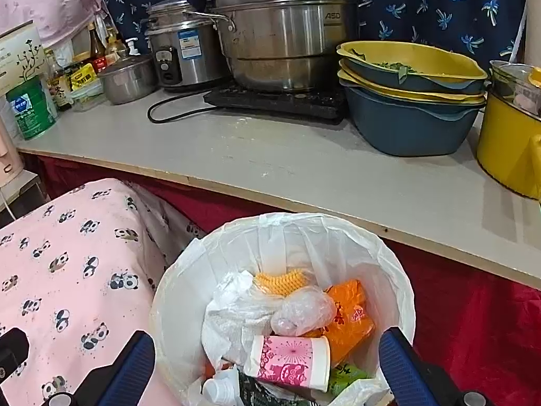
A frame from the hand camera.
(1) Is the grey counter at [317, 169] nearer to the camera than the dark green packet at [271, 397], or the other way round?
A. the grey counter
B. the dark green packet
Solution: B
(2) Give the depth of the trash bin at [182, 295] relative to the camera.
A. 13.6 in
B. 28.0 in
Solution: A
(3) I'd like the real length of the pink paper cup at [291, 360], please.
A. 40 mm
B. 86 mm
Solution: B
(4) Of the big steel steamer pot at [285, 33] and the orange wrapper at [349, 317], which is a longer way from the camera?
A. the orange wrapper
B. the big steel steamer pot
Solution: B
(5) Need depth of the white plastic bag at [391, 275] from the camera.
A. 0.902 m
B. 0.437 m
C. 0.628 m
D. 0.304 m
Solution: D
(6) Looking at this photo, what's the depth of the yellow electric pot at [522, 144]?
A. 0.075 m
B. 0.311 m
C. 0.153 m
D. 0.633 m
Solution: B
